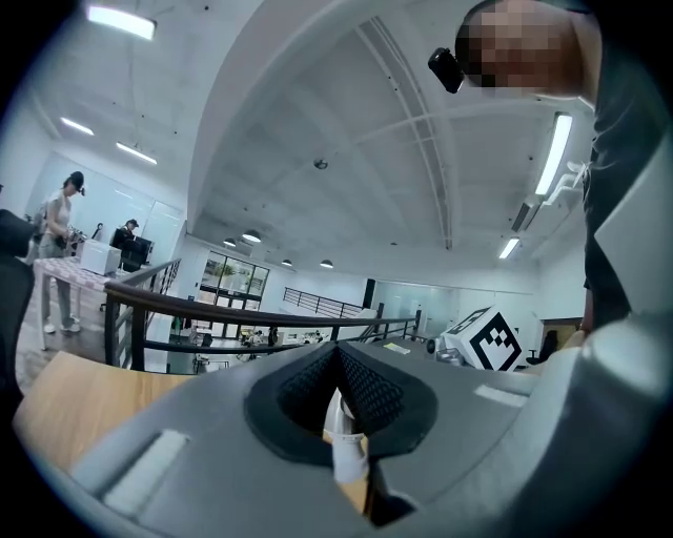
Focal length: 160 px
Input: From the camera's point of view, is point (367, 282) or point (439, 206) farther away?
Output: Point (367, 282).
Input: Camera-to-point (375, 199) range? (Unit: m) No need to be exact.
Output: Around 3.5 meters.
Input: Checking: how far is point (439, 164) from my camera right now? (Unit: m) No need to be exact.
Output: Around 1.8 meters.
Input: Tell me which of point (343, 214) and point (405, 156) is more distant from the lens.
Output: Point (343, 214).
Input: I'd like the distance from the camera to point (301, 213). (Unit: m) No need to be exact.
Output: Around 4.9 meters.
